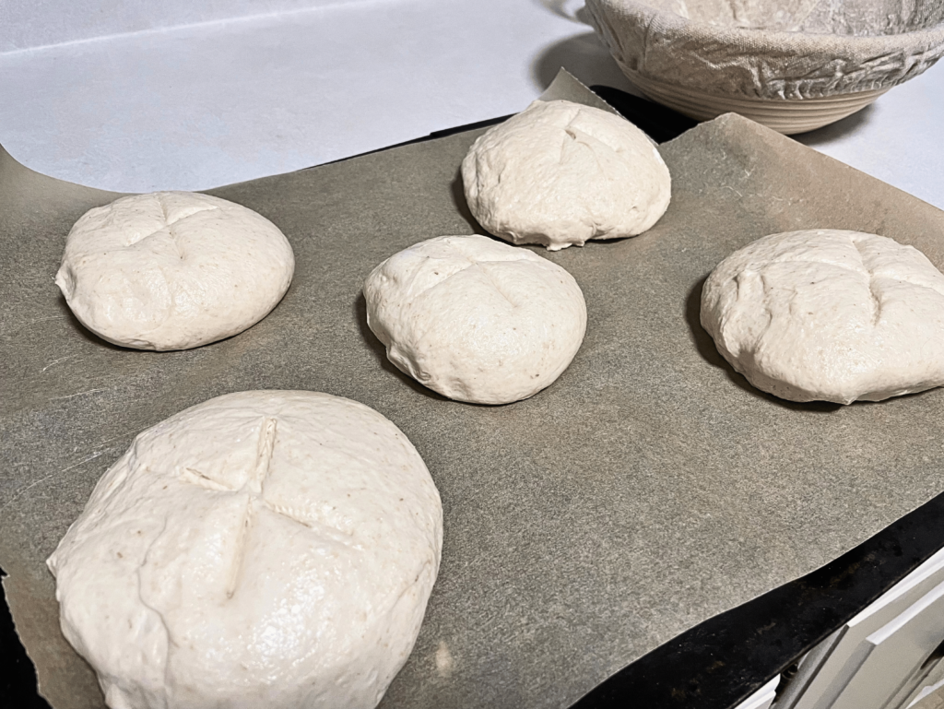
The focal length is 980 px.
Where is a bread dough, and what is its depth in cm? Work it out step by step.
Pixel: (172, 269)
Endpoints: (55, 275), (293, 264)
Size in pixels = sqrt((293 - 55)^2 + (275 - 264)^2) = 238 px
Physical size ≈ 11.0 cm
Depth = focal length * physical size / size in pixels = 980 * 11.0 / 238 = 45.3 cm
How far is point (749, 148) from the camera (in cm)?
55.5
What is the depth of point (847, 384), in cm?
42.4
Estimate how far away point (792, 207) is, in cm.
53.6
